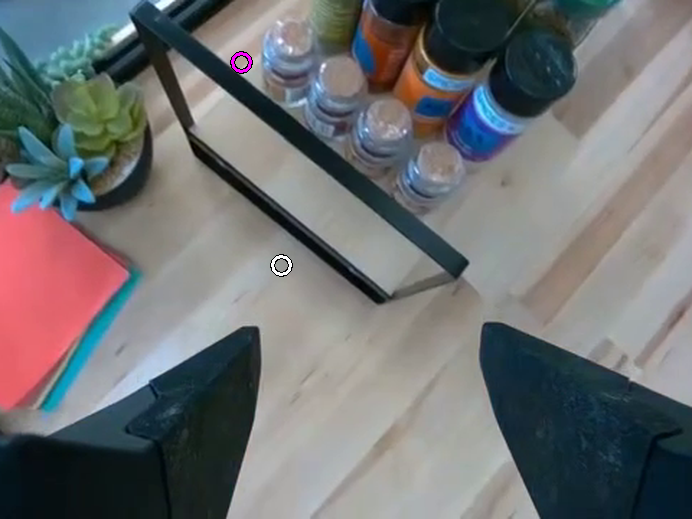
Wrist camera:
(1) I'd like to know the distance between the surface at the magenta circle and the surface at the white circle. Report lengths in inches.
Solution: ~7 inches
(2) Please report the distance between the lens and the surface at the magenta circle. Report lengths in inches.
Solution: ~16 inches
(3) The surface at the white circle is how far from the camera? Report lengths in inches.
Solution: ~15 inches
